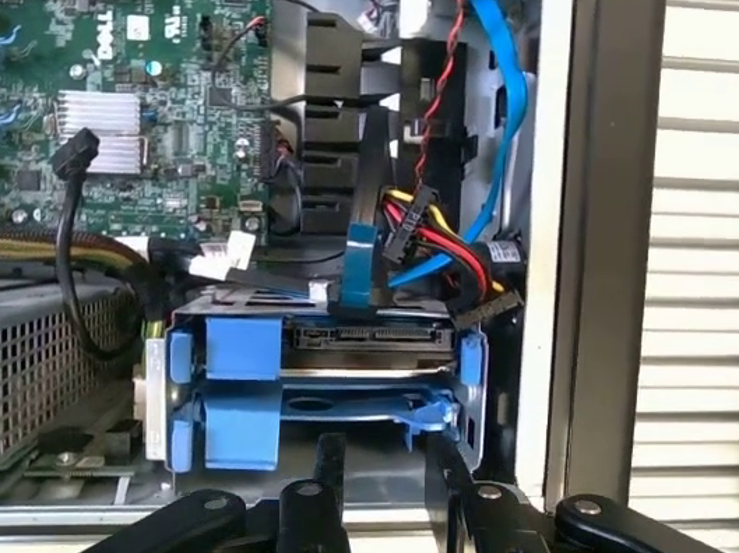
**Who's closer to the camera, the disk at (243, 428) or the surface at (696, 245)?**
Of the disk at (243, 428) and the surface at (696, 245), the camera is closer to the disk at (243, 428).

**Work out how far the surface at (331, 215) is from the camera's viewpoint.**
The range from the camera to the surface at (331, 215) is 26 cm.

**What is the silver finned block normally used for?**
Cooling a chip

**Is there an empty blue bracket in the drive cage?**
Yes, the lower blue bracket has no drive in it.

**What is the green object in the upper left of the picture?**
A computer circuit board

